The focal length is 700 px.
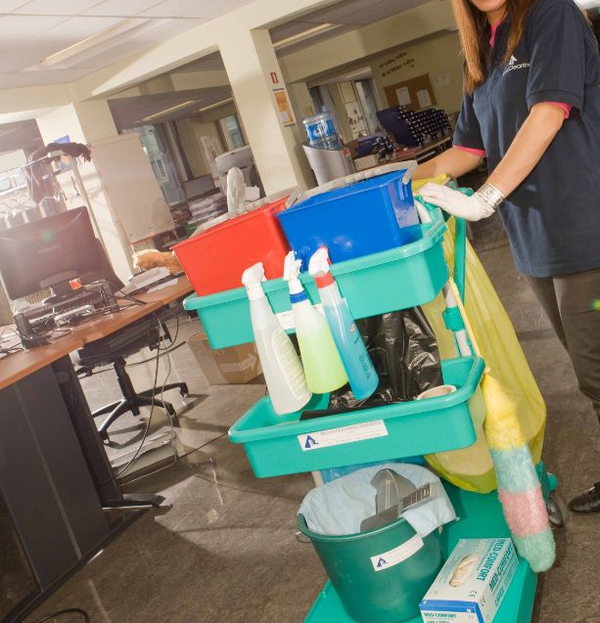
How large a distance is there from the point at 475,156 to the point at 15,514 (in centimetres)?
200

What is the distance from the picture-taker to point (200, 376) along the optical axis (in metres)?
5.03

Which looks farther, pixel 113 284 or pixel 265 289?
pixel 113 284

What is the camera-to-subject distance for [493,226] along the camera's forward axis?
7.16 meters

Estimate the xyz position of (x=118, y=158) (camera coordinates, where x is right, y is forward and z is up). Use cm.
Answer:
(-180, 698, 152)

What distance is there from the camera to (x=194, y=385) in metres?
4.81

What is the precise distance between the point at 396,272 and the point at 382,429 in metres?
0.30

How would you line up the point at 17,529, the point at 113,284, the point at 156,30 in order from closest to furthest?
the point at 17,529 < the point at 113,284 < the point at 156,30

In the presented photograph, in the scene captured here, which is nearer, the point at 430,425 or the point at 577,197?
the point at 430,425

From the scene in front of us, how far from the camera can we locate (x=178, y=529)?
2829 millimetres

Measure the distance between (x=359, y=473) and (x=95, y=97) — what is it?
5.93m

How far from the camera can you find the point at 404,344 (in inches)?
63.5

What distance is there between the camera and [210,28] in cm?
622

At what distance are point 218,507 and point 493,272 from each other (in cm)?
304

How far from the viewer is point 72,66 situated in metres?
6.09

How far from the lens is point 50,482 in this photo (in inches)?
106

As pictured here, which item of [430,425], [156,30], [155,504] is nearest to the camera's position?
[430,425]

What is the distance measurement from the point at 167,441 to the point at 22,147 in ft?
22.7

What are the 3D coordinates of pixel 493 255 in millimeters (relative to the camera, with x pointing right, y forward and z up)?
(1588, 5675, 458)

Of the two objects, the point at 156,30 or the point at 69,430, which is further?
the point at 156,30

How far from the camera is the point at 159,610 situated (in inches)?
90.2

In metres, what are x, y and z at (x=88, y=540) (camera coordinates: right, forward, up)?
(-0.84, 2.83, -0.91)

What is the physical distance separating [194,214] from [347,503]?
17.7 feet
